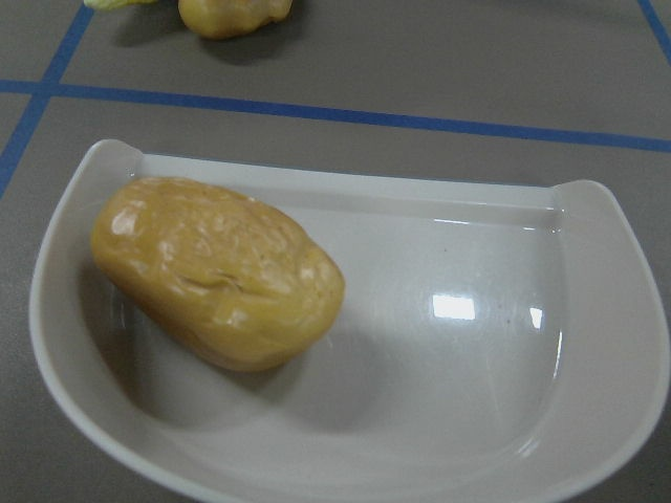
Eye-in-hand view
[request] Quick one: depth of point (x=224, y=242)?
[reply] Roughly 16.1 centimeters
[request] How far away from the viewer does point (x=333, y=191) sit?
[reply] Roughly 24.5 centimeters
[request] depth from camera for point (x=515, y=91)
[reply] Roughly 30.2 centimeters
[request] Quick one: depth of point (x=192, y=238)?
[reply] Roughly 16.1 centimeters
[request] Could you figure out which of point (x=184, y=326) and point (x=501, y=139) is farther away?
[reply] Point (x=501, y=139)
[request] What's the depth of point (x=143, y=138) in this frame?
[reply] Roughly 25.7 centimeters
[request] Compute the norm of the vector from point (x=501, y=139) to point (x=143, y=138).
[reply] Roughly 19.8 centimeters
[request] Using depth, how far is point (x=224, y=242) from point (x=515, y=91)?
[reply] Roughly 22.6 centimeters
